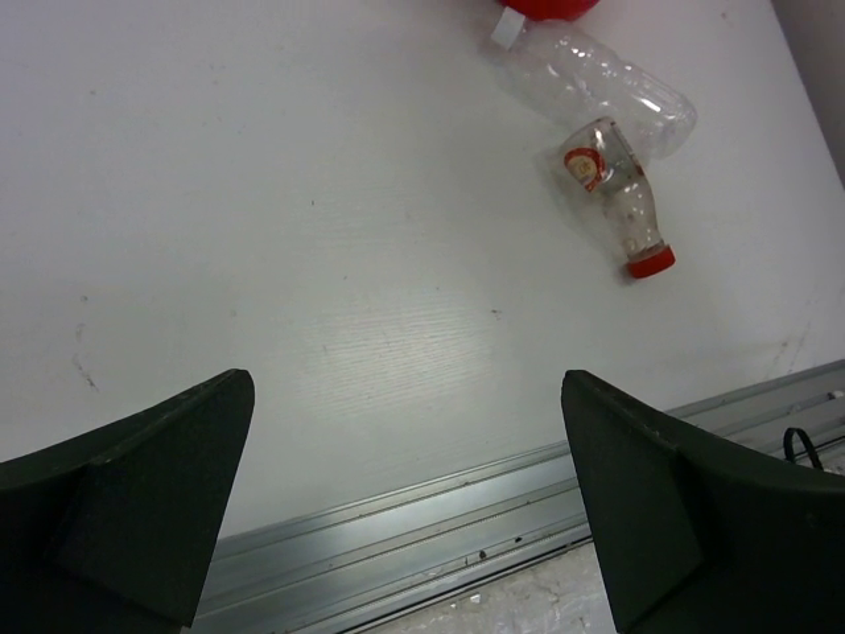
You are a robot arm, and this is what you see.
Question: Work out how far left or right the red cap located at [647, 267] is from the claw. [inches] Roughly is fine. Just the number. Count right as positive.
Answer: +8

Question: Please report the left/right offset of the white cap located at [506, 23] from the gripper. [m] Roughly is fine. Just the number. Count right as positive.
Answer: +0.08

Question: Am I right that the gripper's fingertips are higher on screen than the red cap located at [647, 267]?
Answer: no

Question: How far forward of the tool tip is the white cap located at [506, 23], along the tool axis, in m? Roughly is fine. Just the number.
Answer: 0.42

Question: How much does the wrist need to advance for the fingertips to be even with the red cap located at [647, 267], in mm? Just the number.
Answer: 245

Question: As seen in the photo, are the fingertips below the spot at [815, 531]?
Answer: no

